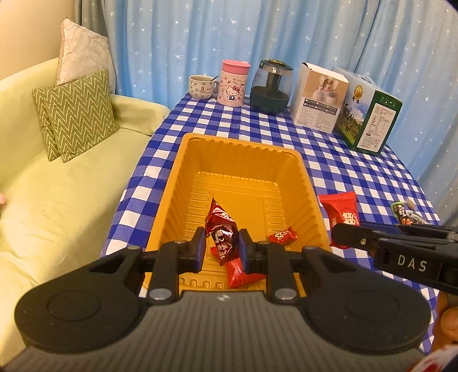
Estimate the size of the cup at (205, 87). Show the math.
Real size: about 8.5 cm
Endpoints: (188, 87), (215, 87)
Apparent size = 215 - 188 = 27 px
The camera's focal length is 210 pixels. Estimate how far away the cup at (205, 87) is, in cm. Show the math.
Depth = focal length * real size / apparent size = 210 * 8.5 / 27 = 66.1 cm
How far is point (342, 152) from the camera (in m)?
0.537
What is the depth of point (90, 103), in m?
0.864
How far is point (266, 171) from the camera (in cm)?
39.8
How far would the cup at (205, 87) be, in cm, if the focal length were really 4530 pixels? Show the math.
Depth = focal length * real size / apparent size = 4530 * 8.5 / 27 = 1426.1 cm
